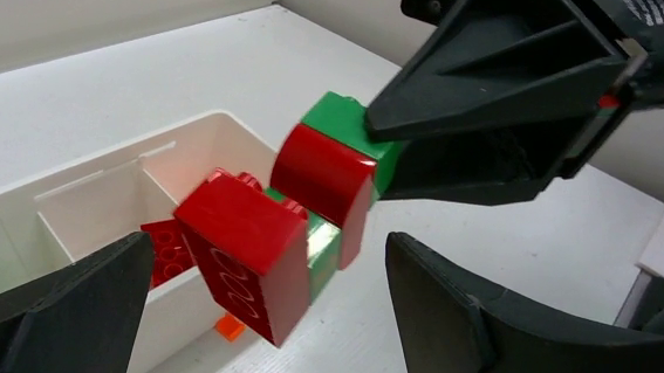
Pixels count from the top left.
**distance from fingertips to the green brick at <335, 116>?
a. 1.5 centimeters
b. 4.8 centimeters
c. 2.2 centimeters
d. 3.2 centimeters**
b.

